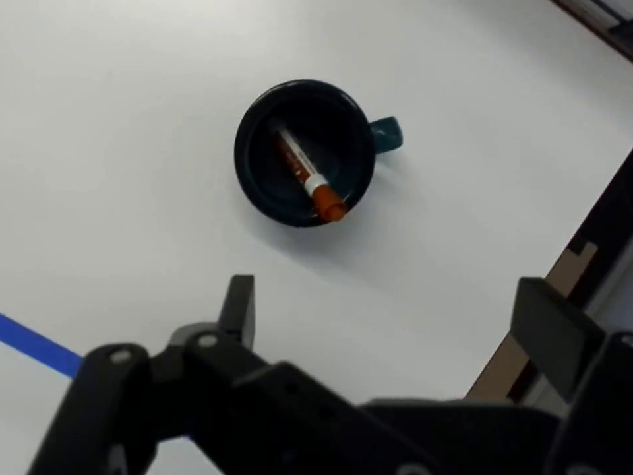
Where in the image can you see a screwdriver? no screwdriver visible
Can the camera see the marker right now? True or false? true
